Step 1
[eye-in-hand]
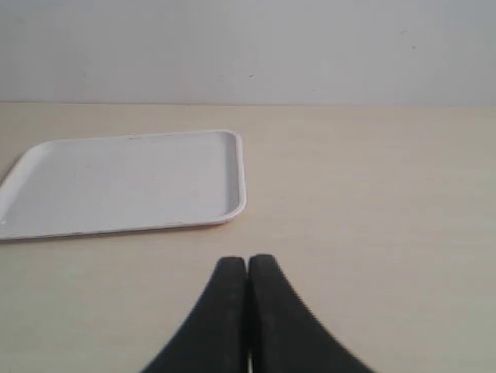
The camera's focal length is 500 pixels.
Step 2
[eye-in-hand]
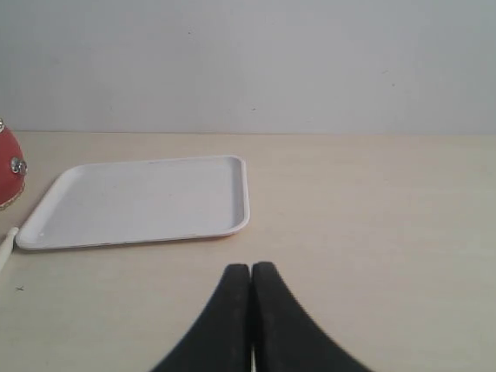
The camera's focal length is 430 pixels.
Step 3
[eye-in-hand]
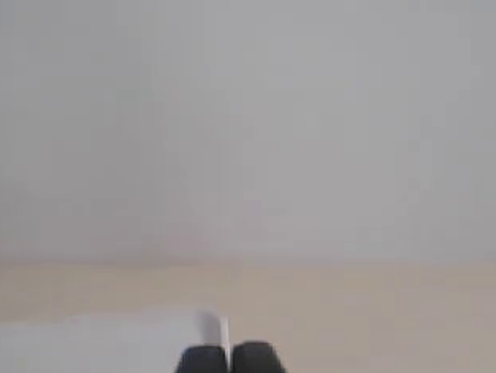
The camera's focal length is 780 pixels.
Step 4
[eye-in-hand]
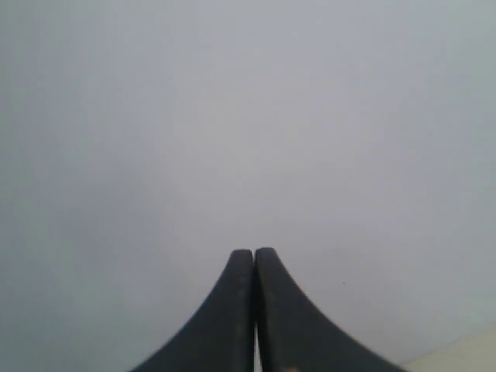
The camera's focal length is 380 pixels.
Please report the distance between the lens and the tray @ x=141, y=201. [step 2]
I'd estimate 54.7 cm.
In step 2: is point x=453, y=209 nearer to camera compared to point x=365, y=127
Yes
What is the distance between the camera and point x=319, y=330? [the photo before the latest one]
62.8 cm.
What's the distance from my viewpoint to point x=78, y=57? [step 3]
That's 69.3 cm.
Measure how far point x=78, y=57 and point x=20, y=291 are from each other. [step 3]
Somewhere around 22.4 cm.
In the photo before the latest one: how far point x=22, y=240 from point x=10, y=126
Somewhere around 12.0 cm.
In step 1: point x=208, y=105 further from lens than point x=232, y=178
Yes
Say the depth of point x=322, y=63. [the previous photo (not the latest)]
Depth: 66.4 cm.
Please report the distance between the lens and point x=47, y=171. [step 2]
Close to 64.7 cm.
